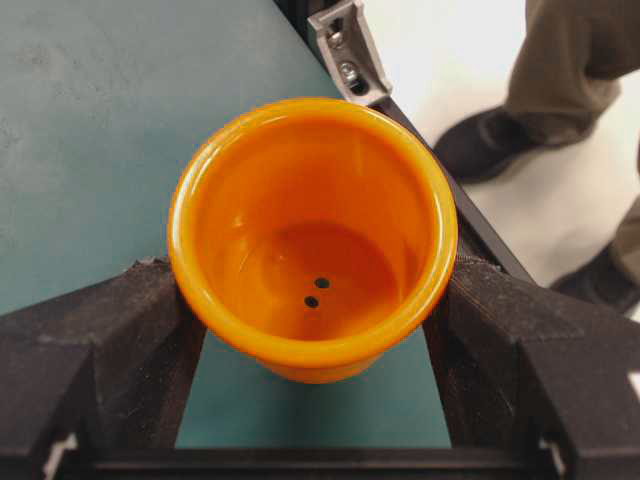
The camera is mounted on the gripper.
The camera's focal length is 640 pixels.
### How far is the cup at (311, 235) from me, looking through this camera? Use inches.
6.6 inches

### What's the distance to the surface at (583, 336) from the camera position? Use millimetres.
91 millimetres

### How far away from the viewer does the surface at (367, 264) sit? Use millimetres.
165 millimetres

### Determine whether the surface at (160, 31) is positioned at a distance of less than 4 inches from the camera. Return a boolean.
False

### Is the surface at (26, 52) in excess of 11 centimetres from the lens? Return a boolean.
True

